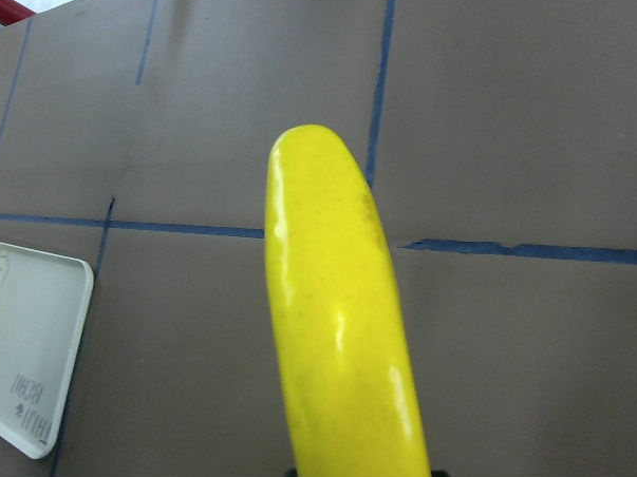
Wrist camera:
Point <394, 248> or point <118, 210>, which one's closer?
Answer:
point <394, 248>
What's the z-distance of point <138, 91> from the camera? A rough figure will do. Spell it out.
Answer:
seventy centimetres
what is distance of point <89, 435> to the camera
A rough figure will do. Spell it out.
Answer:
sixty-one centimetres
